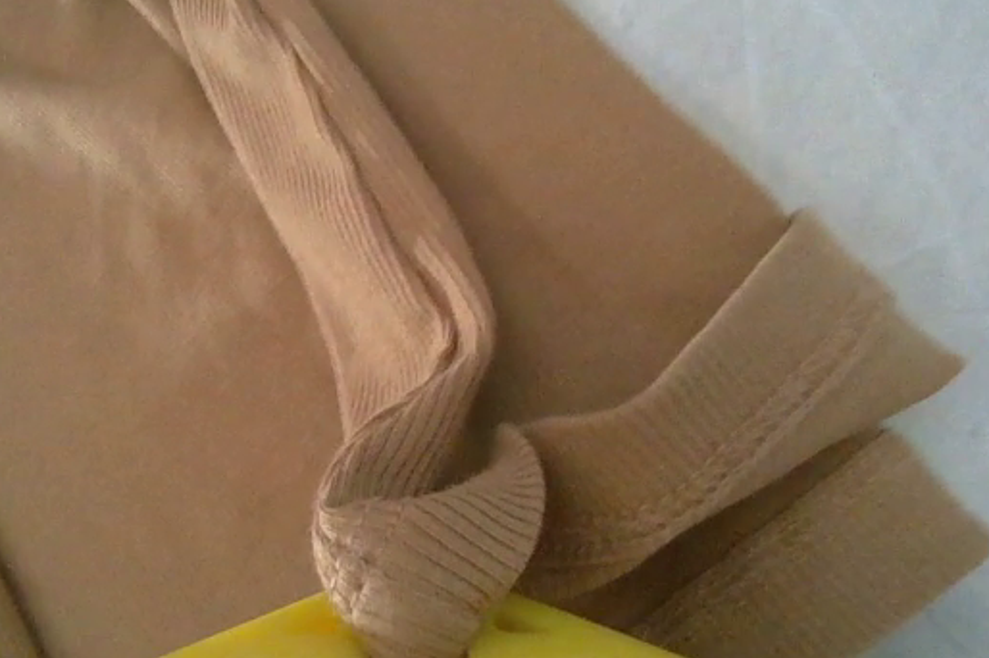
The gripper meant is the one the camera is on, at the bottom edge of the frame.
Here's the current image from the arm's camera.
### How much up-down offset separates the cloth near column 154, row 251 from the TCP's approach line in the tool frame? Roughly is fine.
Looking through the wrist camera, the vertical separation between the gripper's forward line and the cloth near column 154, row 251 is 0.02 meters up.

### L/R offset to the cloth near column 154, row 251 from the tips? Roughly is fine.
I need to move sideways to line up with the cloth near column 154, row 251, and the move is 0.06 meters left.

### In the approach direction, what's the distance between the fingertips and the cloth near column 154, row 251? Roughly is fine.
Along the gripper's pointing direction, the cloth near column 154, row 251 lies ahead of the fingertips by 0.09 meters.

